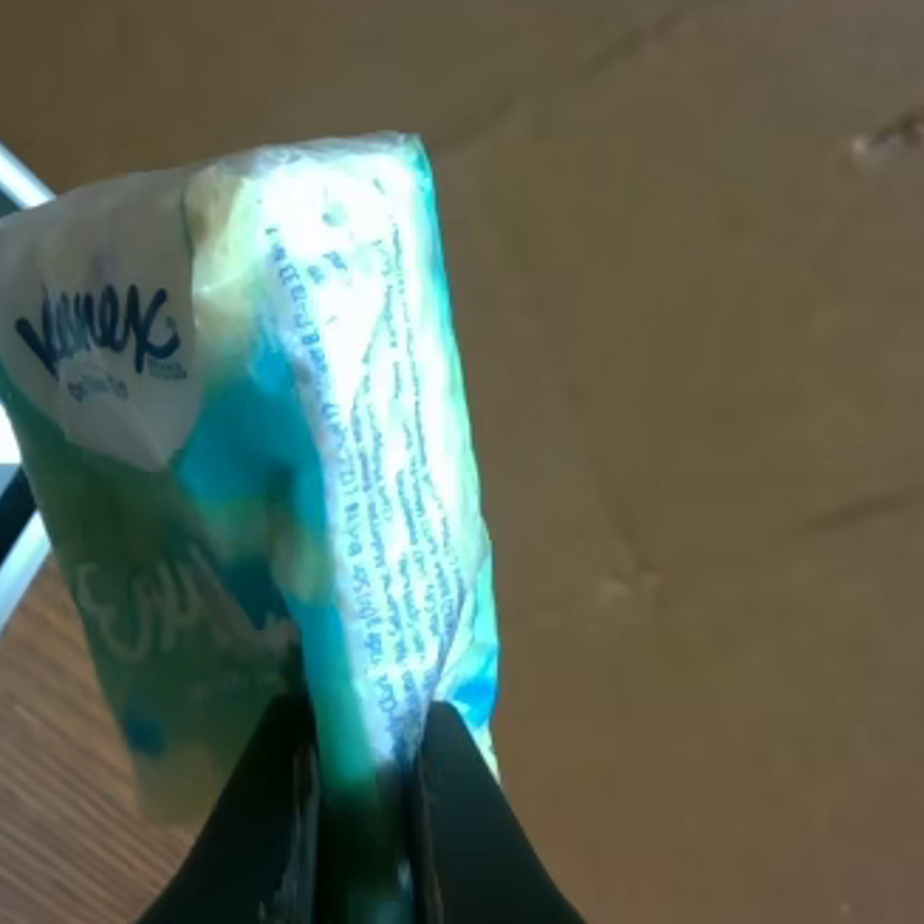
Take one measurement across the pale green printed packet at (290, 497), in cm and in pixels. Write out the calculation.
True size ≈ 4.4 cm
Edge pixels: (53, 534), (472, 469)
Size in pixels = √((472 − 53)² + (534 − 469)²) = 424 px
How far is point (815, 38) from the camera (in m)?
0.184
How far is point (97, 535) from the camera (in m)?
0.093
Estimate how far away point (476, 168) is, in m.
0.217
